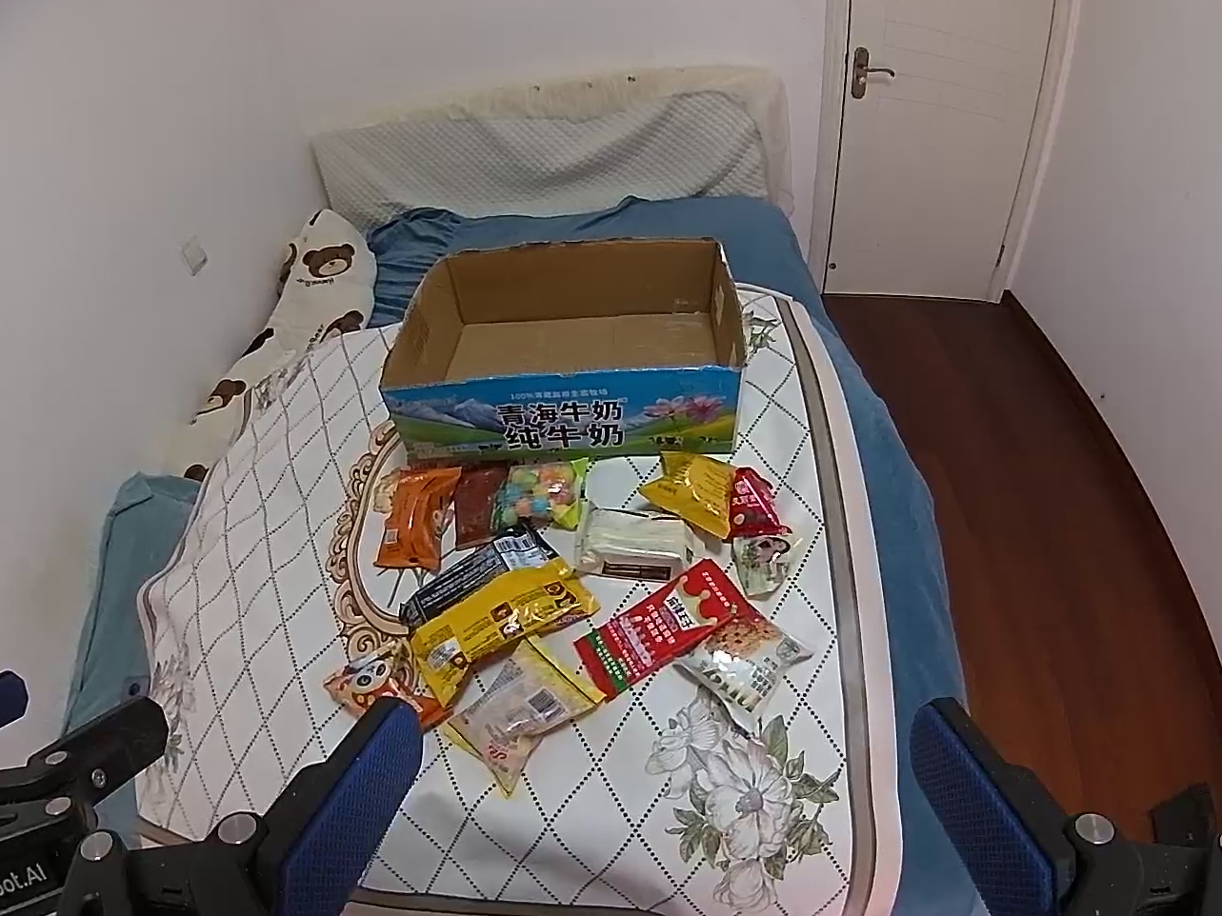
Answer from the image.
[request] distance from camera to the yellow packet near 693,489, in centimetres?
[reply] Its depth is about 41.2 centimetres.
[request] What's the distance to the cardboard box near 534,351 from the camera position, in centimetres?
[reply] Around 56.9 centimetres.
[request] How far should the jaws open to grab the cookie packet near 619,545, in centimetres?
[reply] It measures about 4.5 centimetres.
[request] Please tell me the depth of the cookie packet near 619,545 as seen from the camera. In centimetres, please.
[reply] It's about 40.3 centimetres away.
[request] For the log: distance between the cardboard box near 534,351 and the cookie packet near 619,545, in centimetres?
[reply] About 26.9 centimetres apart.
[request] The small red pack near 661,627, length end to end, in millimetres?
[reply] Roughly 111 millimetres at its longest.
